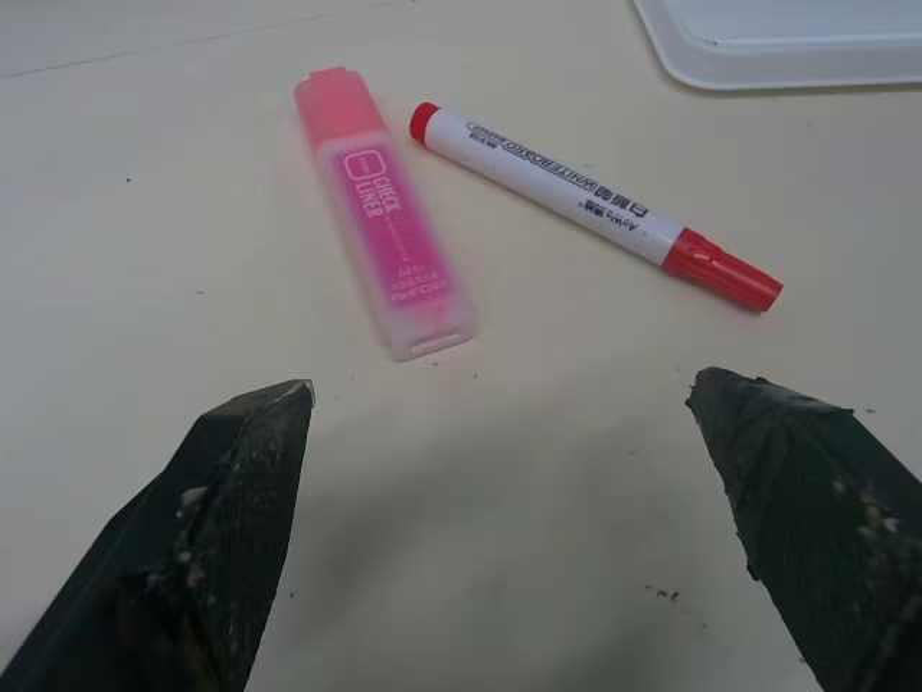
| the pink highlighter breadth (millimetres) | 22 |
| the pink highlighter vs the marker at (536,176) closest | pink highlighter |
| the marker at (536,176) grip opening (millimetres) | 12 |
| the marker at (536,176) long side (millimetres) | 124 |
